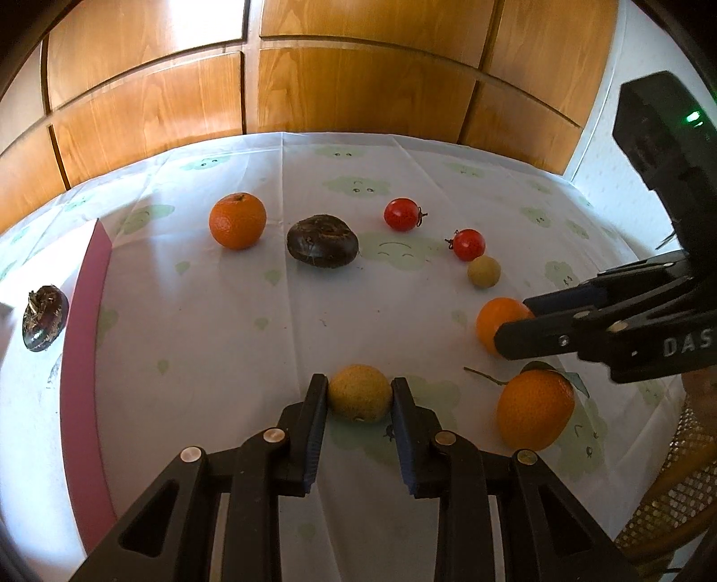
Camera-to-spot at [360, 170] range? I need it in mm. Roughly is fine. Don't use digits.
Two hundred seventy-four millimetres.
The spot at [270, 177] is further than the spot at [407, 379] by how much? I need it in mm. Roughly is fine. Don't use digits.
One hundred ten millimetres.
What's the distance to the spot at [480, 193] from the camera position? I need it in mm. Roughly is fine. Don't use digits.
Two hundred ninety-four millimetres.
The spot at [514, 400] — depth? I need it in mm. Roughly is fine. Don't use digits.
One hundred four millimetres.
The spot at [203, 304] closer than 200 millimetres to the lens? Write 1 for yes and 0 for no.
1
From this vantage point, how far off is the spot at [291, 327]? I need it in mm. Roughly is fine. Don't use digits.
One hundred forty-one millimetres.
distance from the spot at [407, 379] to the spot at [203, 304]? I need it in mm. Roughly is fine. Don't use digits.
One hundred twenty millimetres.
